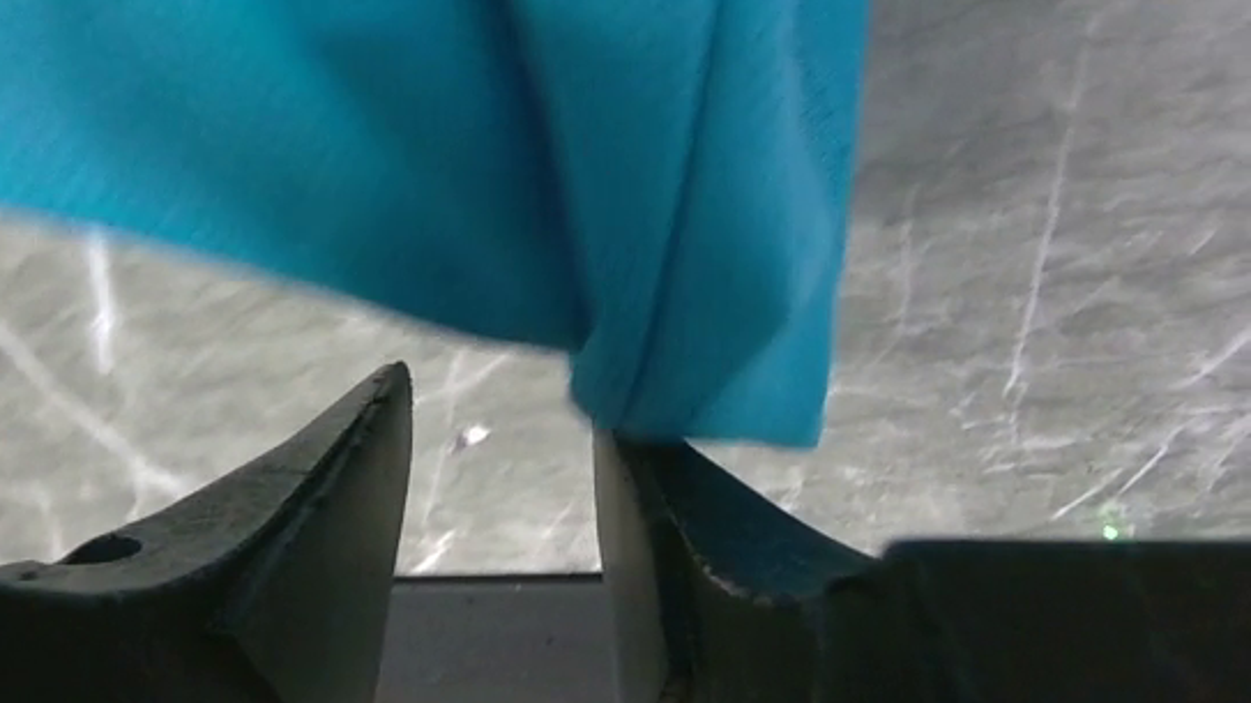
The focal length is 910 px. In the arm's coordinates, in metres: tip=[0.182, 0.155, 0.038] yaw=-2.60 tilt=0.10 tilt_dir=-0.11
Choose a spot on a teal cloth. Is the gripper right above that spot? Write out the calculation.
Teal cloth: at (459, 28)
Spot straight below the gripper: (517, 269)
Offset right in the picture ≈ -0.005 m
Offset up in the picture ≈ 0.060 m
Picture right, in the arm's axes = (cos(yaw), sin(yaw)) = (cos(-2.60), sin(-2.60)) = (-0.857, -0.516)
Picture up, in the arm's axes = (-sin(yaw), cos(yaw)) = (0.516, -0.857)
Move = offset right × picture right + offset up × picture up = -0.005 × (-0.857, -0.516) + 0.060 × (0.516, -0.857) = (0.035, -0.049) m
Target = tip + move = (0.182, 0.155) + (0.035, -0.049) = (0.217, 0.106) m
Length of the move = √(0.035² + (-0.049)²) = 0.060 m
Lined up (within 0.02 m)? 0.060 ≥ 0.02, so no
